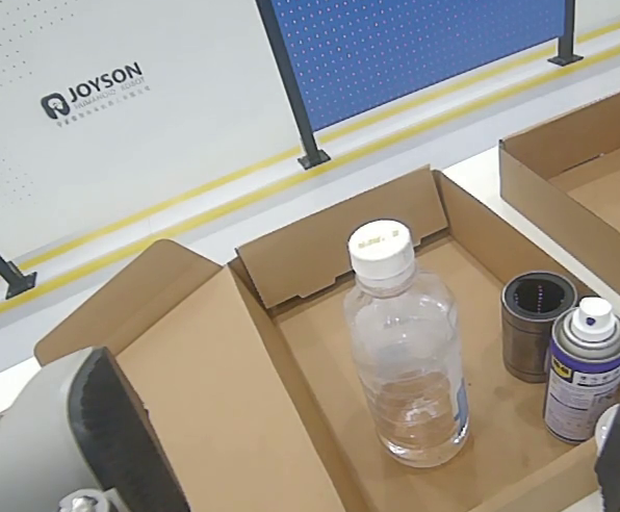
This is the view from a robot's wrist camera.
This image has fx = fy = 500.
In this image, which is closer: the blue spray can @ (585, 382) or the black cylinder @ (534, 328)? the blue spray can
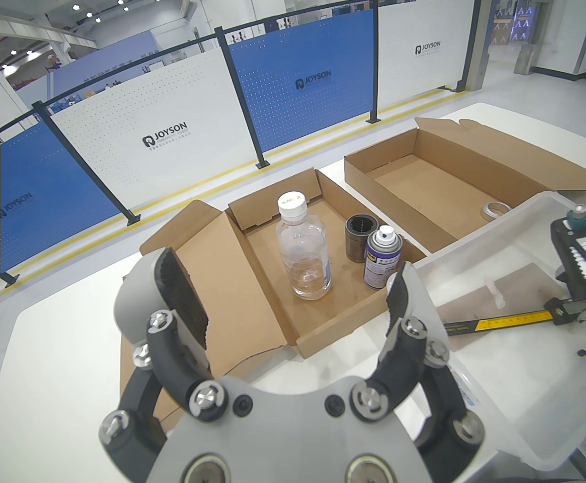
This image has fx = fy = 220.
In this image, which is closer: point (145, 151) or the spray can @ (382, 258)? the spray can @ (382, 258)
